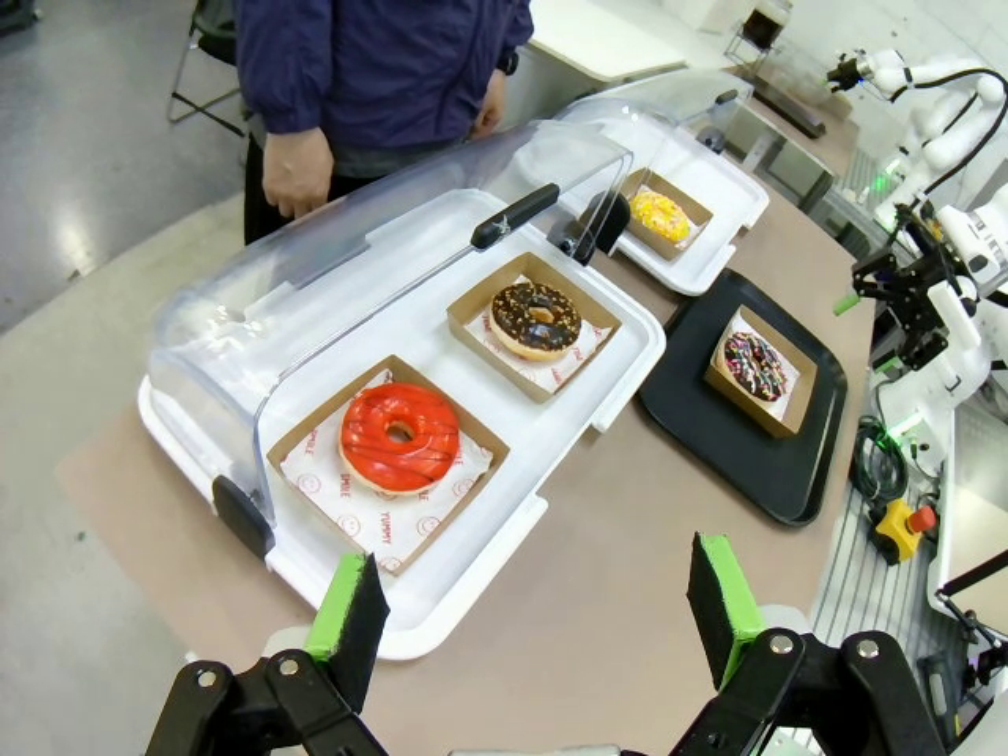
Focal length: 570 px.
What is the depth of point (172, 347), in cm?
29.7
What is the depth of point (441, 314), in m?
0.553
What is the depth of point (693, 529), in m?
0.512
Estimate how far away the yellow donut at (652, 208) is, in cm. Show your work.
Real size ≈ 8.8 cm
Edge pixels: (633, 200), (689, 230)
Size in pixels = √((689 - 633)² + (230 - 200)²) = 64 px
Distance = focal length · real size / size in pixels = 570 · 8.8 / 64 = 78.4 cm
